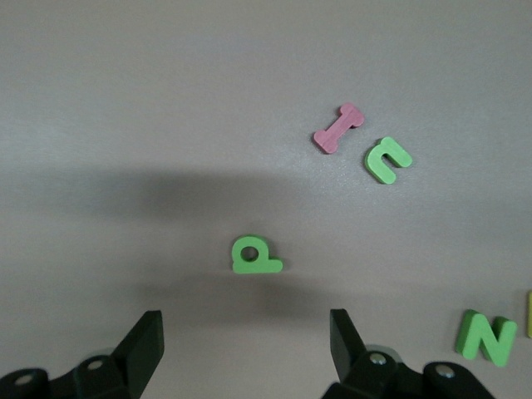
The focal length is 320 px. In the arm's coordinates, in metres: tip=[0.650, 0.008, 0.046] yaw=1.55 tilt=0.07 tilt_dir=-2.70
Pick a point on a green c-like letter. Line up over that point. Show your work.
Green c-like letter: pixel (376, 160)
Going straight down, the gripper lands at: (253, 286)
Offset right in the picture ~ 0.079 m
Offset up in the picture ~ 0.082 m
Picture right, in the arm's axes = (cos(yaw), sin(yaw)) = (cos(1.55), sin(1.55)) = (0.021, 1.000)
Picture up, in the arm's axes = (-sin(yaw), cos(yaw)) = (-1.000, 0.021)
Move = offset right * picture right + offset up * picture up = 0.079 * (0.021, 1.000) + 0.082 * (-1.000, 0.021) = (-0.080, 0.081) m
New position = tip + move = (0.650, 0.008) + (-0.080, 0.081) = (0.570, 0.089) m
Distance to move = sqrt((-0.080)**2 + 0.081**2) = 0.114 m
Lined up to begin with (within 0.02 m)? 0.114 >= 0.02, so no
